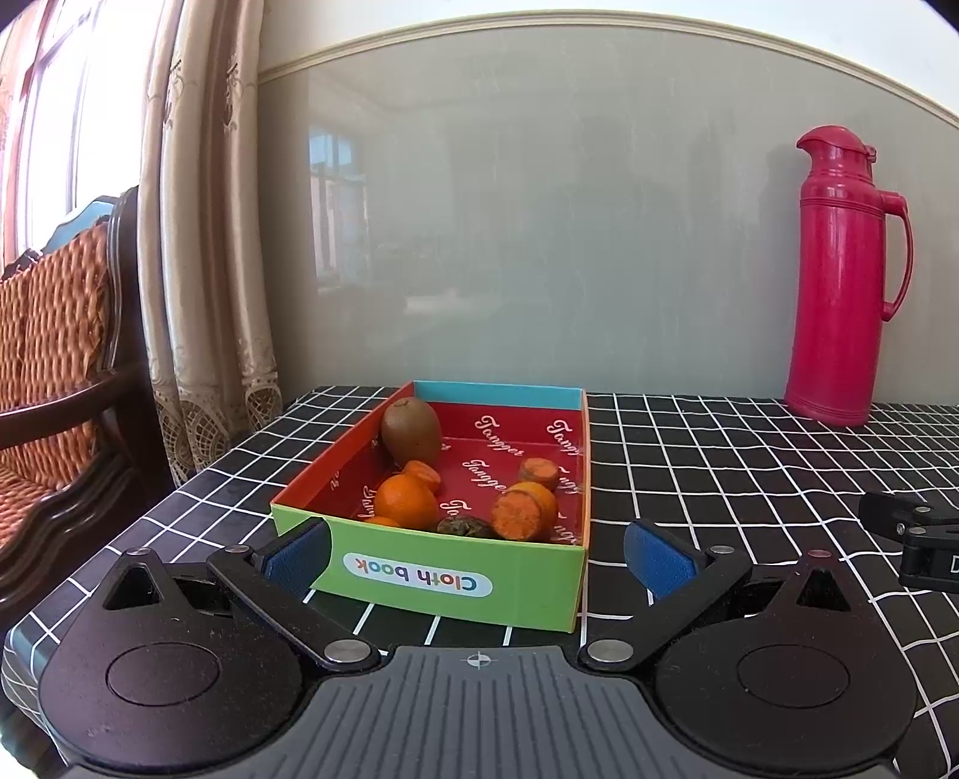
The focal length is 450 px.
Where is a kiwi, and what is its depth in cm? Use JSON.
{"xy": [411, 431], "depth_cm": 34.6}
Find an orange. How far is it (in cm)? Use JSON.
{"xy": [404, 498], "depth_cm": 26.9}
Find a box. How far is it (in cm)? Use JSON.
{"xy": [494, 425], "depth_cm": 42.7}
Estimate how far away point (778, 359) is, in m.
0.53
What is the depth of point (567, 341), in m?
0.59
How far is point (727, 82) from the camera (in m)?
0.42
